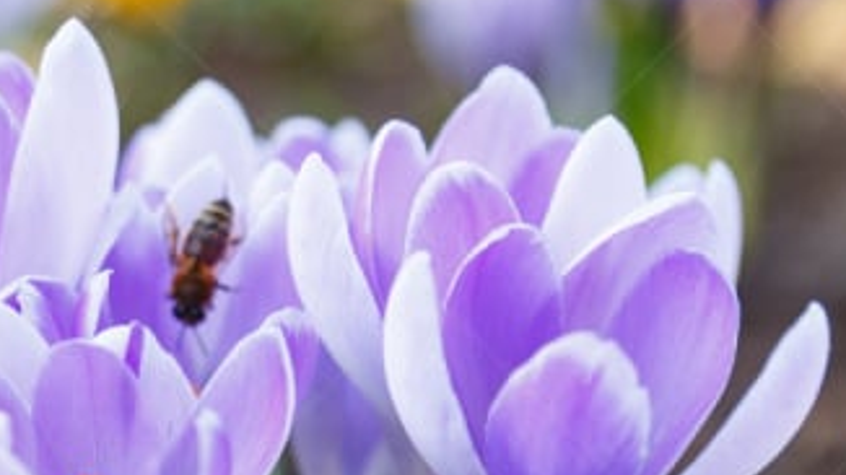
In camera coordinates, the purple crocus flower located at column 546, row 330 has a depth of 29.8 centimetres.
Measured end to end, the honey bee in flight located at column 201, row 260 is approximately 1.4 centimetres.
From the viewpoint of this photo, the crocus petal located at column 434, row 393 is 29.1 centimetres away.
